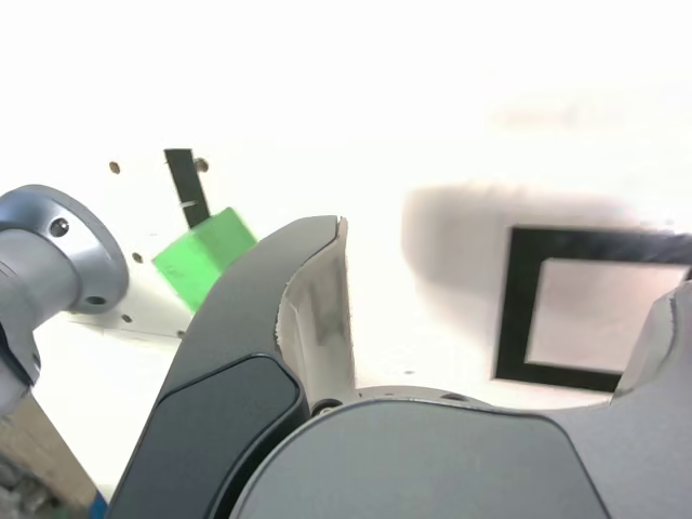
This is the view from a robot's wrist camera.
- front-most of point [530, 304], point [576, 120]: point [576, 120]
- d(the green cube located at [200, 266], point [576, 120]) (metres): 0.193
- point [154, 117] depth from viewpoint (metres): 0.236
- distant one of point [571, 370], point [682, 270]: point [571, 370]
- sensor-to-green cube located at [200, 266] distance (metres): 0.227
